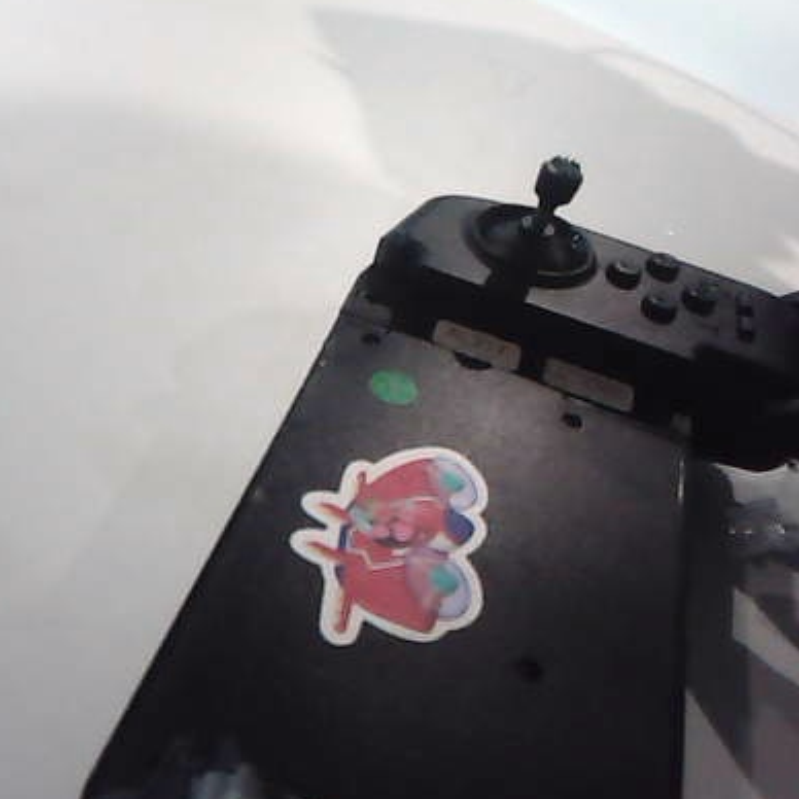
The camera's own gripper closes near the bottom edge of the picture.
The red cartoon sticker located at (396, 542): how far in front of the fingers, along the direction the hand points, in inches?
2.7 in.

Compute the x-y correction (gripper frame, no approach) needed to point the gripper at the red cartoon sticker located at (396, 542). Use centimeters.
Right 2.7 cm and down 2.4 cm.

